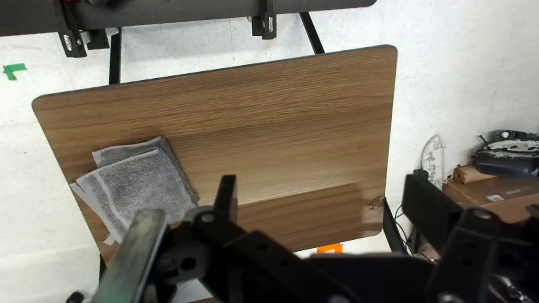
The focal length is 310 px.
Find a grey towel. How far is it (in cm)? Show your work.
Location: (139, 181)
Endpoints: (91, 208), (179, 164)
Apparent size = √((179 − 91)² + (208 − 164)²) = 98 px
Physical size ≈ 17.2 cm
Distance = focal length × physical size / apparent size = 310 × 17.2 / 98 = 54.4 cm
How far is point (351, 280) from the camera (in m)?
0.085
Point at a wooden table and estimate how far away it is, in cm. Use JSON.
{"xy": [286, 126], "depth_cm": 57.0}
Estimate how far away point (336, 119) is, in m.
0.578
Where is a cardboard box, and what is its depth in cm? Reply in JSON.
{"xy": [471, 191], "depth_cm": 135.5}
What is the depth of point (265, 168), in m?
0.603
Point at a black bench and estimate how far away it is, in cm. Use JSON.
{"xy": [177, 14], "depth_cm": 43.3}
